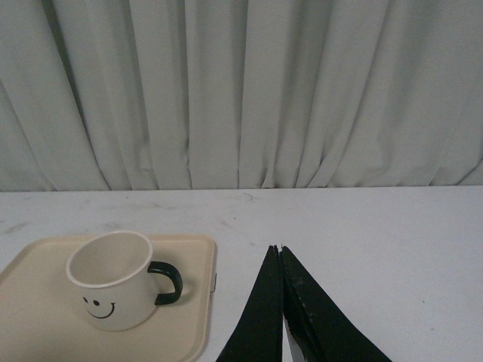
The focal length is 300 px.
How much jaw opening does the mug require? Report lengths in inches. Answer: 3.4 inches
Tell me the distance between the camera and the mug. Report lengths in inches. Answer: 16.0 inches
